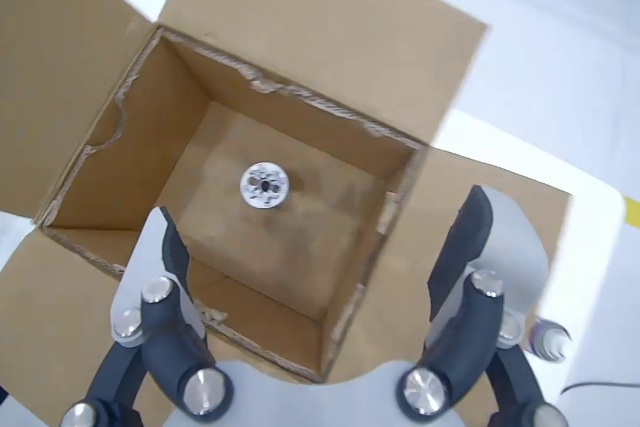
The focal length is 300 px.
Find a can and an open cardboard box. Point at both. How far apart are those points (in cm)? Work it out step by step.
Can: pixel (547, 339), depth ≈ 29.9 cm
Open cardboard box: pixel (319, 39), depth ≈ 28.0 cm
Difference in the image plane ≈ 38.8 cm
Depth difference = 29.9 − 28.0 = 1.9 cm
Total distance = √(difference in the image plane² + depth difference²) = √(38.8² + 1.9²) = 38.8 cm
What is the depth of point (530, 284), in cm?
7.6
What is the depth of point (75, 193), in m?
0.296
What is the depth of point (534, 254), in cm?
7.7
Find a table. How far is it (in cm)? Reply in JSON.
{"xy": [514, 153], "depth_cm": 44.0}
